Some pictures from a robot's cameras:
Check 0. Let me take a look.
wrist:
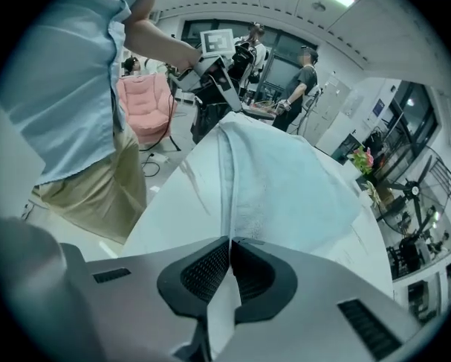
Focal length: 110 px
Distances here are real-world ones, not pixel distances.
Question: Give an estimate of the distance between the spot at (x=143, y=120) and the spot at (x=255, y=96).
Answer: around 274.8 centimeters

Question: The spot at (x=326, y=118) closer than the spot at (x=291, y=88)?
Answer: no

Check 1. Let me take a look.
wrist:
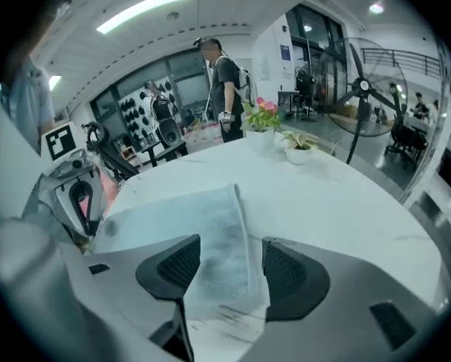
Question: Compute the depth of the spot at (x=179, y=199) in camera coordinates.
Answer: around 23.9 centimeters

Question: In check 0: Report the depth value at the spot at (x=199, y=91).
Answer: around 23.4 centimeters

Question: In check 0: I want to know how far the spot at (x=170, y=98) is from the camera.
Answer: around 93.9 centimeters

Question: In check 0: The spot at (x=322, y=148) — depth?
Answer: around 210.8 centimeters

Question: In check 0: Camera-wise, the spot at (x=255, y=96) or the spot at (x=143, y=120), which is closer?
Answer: the spot at (x=143, y=120)

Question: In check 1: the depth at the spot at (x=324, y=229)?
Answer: around 11.7 centimeters

